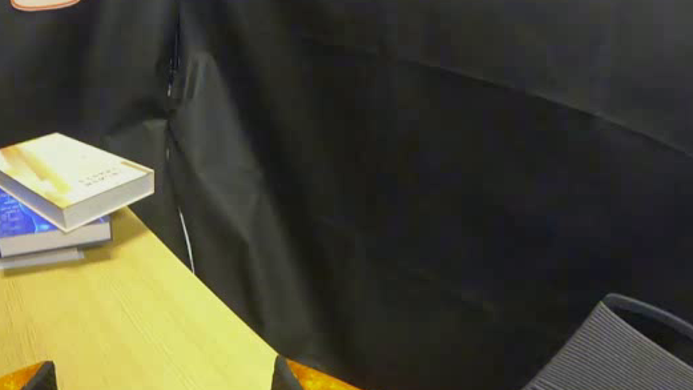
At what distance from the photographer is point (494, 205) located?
1.961ft

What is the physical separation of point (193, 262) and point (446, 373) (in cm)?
64.2

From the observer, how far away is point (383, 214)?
2.283 feet

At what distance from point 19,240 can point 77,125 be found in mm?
460

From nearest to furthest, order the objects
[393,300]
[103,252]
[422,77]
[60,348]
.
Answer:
[60,348] → [103,252] → [422,77] → [393,300]

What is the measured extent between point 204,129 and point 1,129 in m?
0.432

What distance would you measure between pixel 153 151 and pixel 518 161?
75.4 cm

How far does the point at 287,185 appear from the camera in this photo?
0.785m

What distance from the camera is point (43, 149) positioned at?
21.25 inches

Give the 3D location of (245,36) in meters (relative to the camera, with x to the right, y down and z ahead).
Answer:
(-0.169, -0.337, 0.734)

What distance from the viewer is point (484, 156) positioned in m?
0.585

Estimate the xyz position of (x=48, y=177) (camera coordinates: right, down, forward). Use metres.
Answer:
(-0.398, -0.028, 0.471)

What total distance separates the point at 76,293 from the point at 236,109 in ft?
1.767

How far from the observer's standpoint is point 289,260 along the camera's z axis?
84.8 cm

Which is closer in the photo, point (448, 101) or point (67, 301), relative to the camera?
point (67, 301)

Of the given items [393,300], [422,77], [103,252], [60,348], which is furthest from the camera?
[393,300]

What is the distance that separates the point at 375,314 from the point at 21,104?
81.8 cm

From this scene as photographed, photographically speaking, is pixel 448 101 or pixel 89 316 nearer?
pixel 89 316

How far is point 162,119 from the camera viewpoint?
0.881 m

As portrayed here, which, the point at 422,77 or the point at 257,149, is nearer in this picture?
the point at 422,77

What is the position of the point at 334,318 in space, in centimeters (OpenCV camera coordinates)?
(-1.0, 26.8, 80.1)

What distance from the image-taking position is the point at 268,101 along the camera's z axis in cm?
75.4

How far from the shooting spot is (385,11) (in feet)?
1.924
